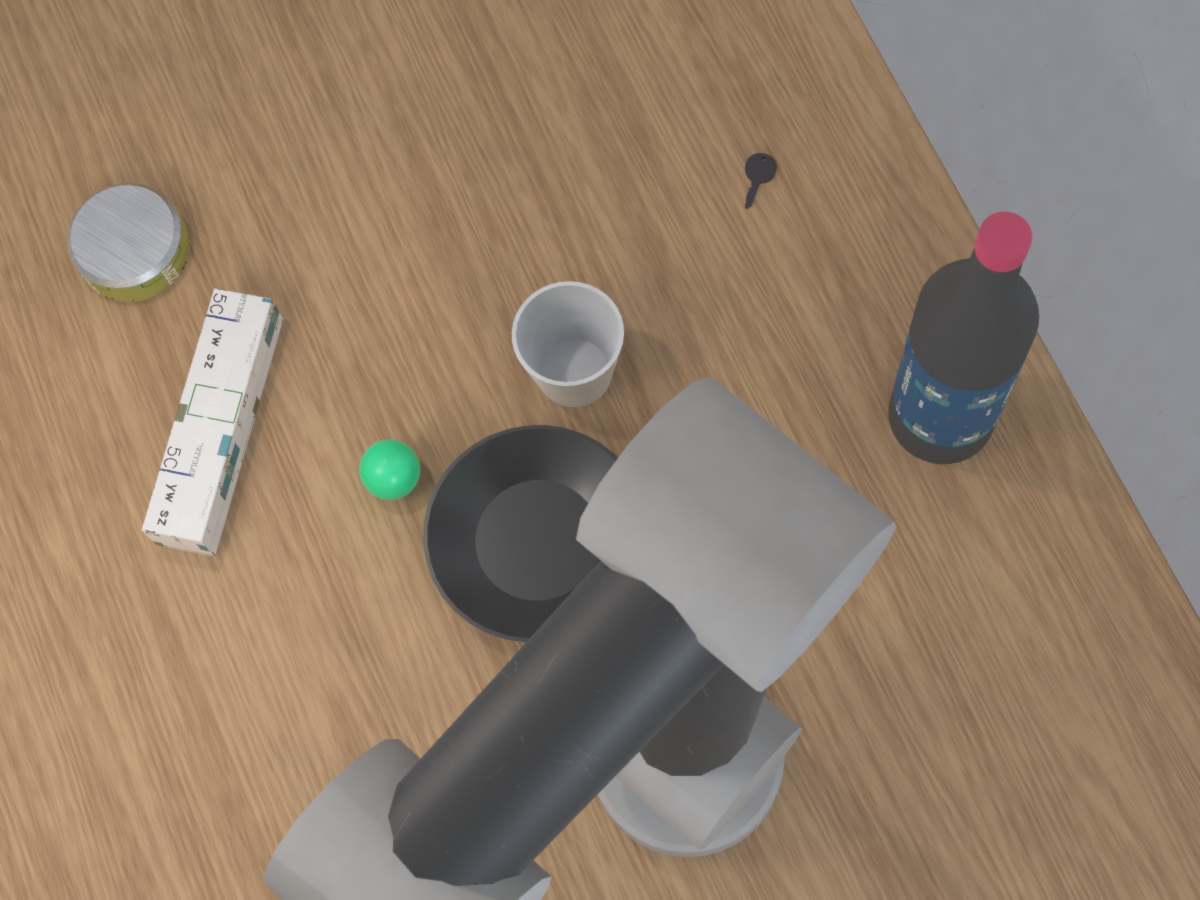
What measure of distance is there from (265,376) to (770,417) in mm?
369

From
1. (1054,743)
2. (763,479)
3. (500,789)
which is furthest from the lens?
(1054,743)

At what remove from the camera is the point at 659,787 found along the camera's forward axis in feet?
3.754

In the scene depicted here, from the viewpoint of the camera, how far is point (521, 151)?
1440 millimetres

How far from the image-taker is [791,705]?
4.252 ft

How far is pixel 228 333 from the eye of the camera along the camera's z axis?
1.361 metres

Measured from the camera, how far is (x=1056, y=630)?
130.3 centimetres

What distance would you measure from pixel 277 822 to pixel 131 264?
1.376 feet

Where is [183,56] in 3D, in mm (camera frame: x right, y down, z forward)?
(-325, -307, 1481)

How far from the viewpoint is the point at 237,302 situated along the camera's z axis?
53.89 inches

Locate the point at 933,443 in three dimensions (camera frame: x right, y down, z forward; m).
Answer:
(0.230, -0.004, 1.307)

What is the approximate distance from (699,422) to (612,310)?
19.36 inches

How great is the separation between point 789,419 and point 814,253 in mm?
131

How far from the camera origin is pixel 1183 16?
2.124m

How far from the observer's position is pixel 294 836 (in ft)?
3.046

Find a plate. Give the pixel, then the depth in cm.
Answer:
(513, 526), 134.2 cm

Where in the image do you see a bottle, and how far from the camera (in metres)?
(966, 346), 1.155 metres

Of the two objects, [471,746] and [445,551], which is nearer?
[471,746]

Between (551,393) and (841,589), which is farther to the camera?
(551,393)
